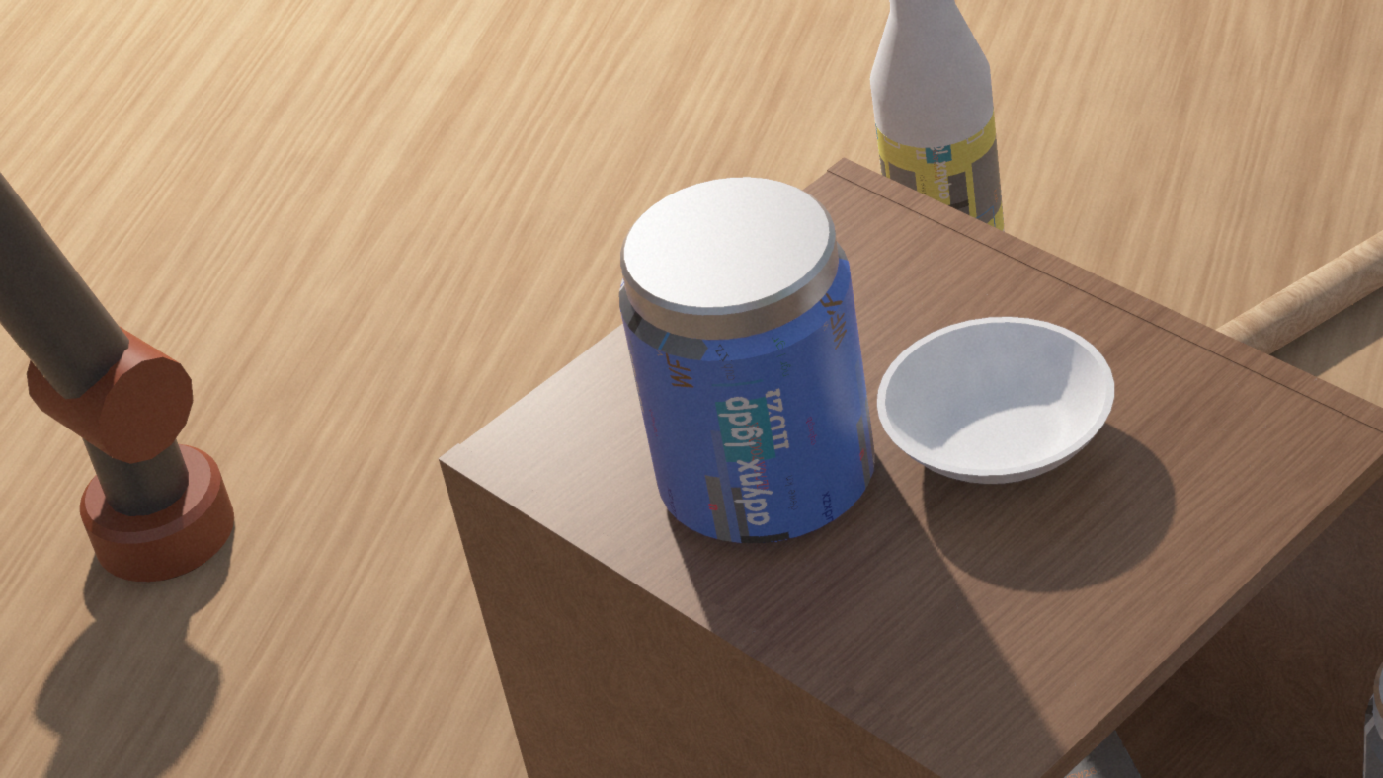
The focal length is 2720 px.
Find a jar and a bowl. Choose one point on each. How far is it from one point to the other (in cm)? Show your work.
Jar: at (747, 359), depth ~ 93.7 cm
Bowl: at (996, 399), depth ~ 103.8 cm
Difference in the image plane ~ 9.8 cm
Depth difference = 103.8 - 93.7 = 10.1 cm
Distance = sqrt(difference in the image plane**2 + depth difference**2) = sqrt(9.8**2 + 10.1**2) = 14.1 cm
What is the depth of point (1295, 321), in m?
1.359
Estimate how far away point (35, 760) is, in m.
1.284
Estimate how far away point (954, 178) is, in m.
1.363
